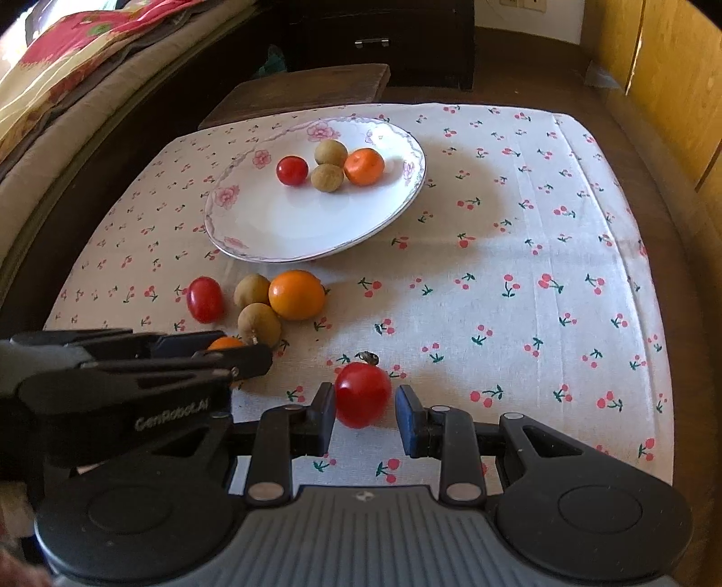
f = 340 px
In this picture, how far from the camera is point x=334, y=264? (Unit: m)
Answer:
0.24 m
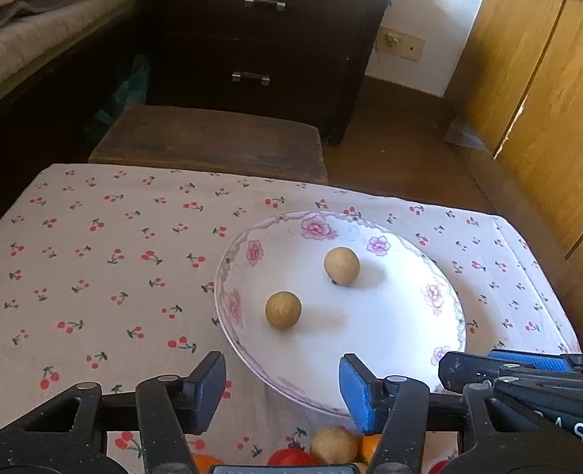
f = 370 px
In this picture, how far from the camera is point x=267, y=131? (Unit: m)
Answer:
0.49 m
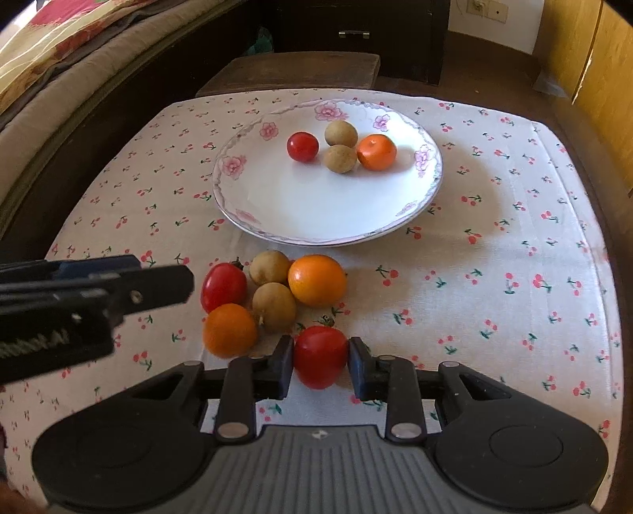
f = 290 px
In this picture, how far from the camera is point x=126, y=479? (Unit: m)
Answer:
0.04 m
